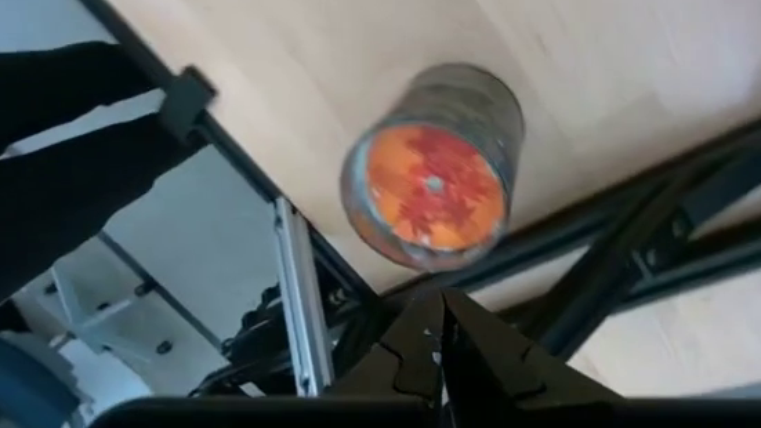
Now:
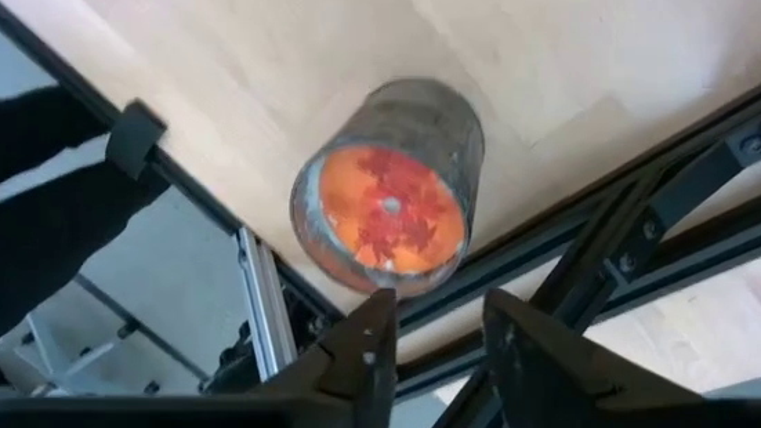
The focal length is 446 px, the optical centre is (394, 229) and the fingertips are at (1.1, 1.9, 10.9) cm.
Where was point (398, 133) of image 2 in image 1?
[448, 115]
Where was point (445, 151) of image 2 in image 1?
[492, 136]
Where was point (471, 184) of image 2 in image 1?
[513, 169]
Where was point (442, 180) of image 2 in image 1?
[488, 164]
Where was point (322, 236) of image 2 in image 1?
[364, 209]
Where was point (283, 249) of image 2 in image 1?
[317, 218]
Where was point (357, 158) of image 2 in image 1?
[407, 136]
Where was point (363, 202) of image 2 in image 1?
[407, 179]
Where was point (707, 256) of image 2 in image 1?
[732, 257]
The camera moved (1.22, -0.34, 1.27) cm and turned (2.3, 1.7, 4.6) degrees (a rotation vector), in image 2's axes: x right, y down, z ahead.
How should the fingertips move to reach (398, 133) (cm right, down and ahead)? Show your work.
In image 1: (448, 115)
Lens distortion: small
Without the rotation = (448, 115) rotated by (-2.3, -1.7, -4.6) degrees = (426, 131)
Shift in x = 426 − 398 = 28 px
Pixels from centre = 426 − 394 = 32 px
Depth = (focal length × move right − pixels from centre × move ahead) / shift = (446 × 1.22 − 32 × 1.27) / 28 = (544.12 − 40.64) / 28 = 503.48 / 28 = 18.0 cm
Right of the camera = (x − centre x) × depth / focal length = (398 − 394) × 18.0 / 446 = 0.2 cm
Down from the camera = (y − centre y) × depth / focal length = (133 − 229) × 18.0 / 446 = -3.9 cm
Offset = (right, down, depth) − fingertips = (0.2, -3.9, 18.0) − (1.1, 1.9, 10.9) = (-0.9, -5.8, 7.1) cm
Between the fingers? no
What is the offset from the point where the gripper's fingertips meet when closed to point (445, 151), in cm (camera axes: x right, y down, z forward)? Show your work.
In image 1: (492, 136)
Lens distortion: small
Without the rotation = (492, 136) rotated by (-2.3, -1.7, -4.6) degrees = (471, 148)
Shift in x = 471 − 445 = 26 px
Pixels from centre = 471 − 394 = 77 px
Depth = (focal length × move right − pixels from centre × move ahead) / shift = (446 × 1.22 − 77 × 1.27) / 26 = (544.12 − 97.79) / 26 = 446.33 / 26 = 17.2 cm
Right of the camera = (x − centre x) × depth / focal length = (445 − 394) × 17.2 / 446 = 2.0 cm
Down from the camera = (y − centre y) × depth / focal length = (151 − 229) × 17.2 / 446 = -3.0 cm
Offset = (right, down, depth) − fingertips = (2.0, -3.0, 17.2) − (1.1, 1.9, 10.9) = (0.9, -4.9, 6.3) cm
Between the fingers? no
